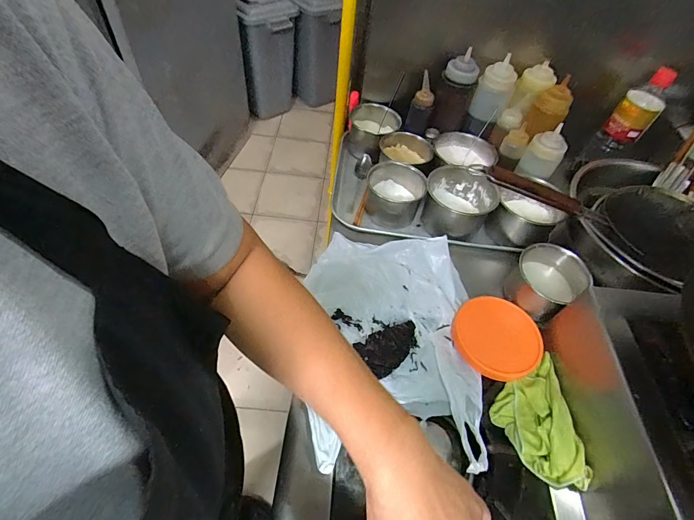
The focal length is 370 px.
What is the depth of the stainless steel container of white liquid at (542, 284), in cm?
65.1
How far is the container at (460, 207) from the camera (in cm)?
74.4
